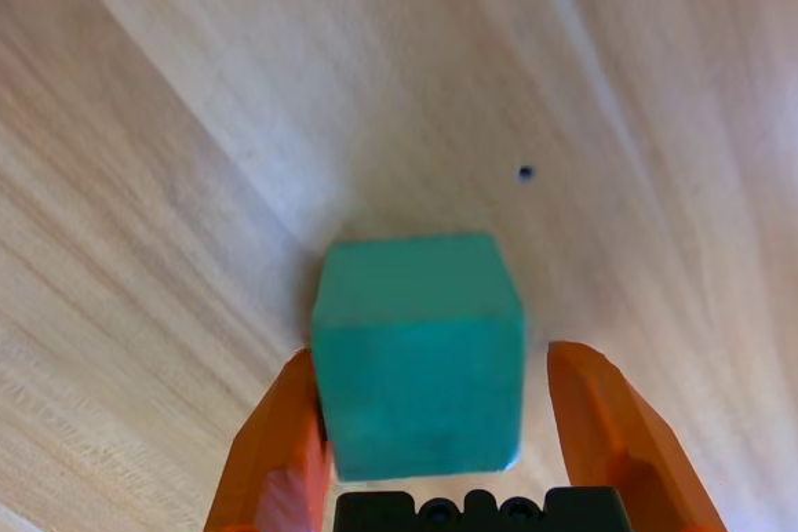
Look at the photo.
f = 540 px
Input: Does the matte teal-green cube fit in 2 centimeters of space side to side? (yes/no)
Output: no
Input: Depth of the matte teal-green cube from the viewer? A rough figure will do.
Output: 10 centimeters
